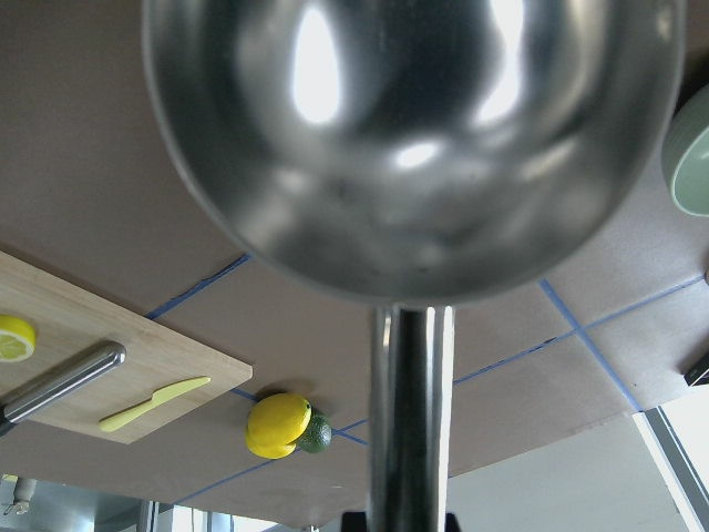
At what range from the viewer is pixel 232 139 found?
0.418 ft

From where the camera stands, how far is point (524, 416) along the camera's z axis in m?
0.879

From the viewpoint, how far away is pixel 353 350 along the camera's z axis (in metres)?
0.630

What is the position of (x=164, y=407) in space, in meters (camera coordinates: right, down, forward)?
(-0.238, 0.178, 0.637)

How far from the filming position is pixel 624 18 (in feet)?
0.417

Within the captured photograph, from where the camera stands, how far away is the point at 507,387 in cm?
77.7

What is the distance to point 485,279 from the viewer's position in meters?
0.118

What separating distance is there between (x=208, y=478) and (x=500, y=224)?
904mm

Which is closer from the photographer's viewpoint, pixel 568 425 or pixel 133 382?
pixel 133 382

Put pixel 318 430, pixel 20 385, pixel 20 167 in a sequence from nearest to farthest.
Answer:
pixel 20 167, pixel 20 385, pixel 318 430

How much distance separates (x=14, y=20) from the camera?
0.967 feet

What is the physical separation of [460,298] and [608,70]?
0.237 feet

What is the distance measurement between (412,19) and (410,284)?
0.071 m

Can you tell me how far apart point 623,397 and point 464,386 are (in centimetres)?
32.6

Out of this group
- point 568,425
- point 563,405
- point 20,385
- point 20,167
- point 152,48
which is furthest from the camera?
point 568,425

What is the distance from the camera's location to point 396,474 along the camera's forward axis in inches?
4.32

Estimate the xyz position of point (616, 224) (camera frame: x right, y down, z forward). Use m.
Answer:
(0.262, -0.040, 0.514)

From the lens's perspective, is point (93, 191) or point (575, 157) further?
point (93, 191)

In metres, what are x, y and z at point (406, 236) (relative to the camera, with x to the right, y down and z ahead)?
(0.012, -0.007, 0.125)

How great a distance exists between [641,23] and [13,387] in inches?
25.54

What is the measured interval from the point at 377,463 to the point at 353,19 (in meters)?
0.110

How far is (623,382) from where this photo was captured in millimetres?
829

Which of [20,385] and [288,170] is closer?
[288,170]
